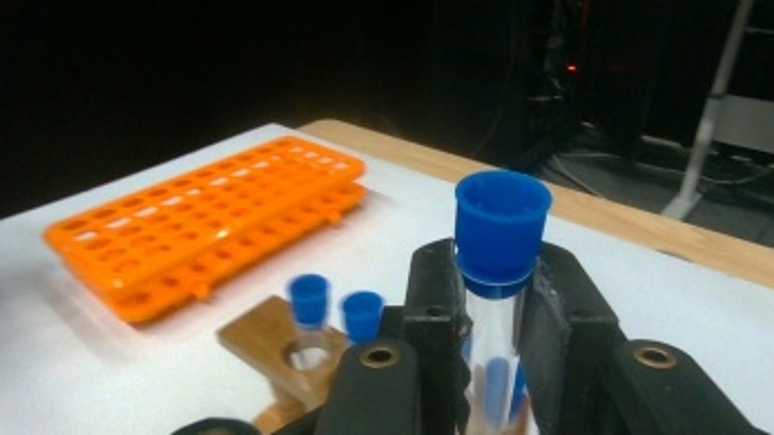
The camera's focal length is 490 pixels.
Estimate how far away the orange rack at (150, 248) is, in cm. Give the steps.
Physical size: about 23.6 cm
Opposite edges: (81, 279), (362, 171)
Size in pixels = sqrt((362 - 81)^2 + (279 - 171)^2) = 301 px
Distance = focal length * physical size / size in pixels = 490 * 23.6 / 301 = 38.4 cm
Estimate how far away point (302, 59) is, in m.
1.53
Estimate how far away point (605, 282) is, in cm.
38.7
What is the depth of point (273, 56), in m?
1.43
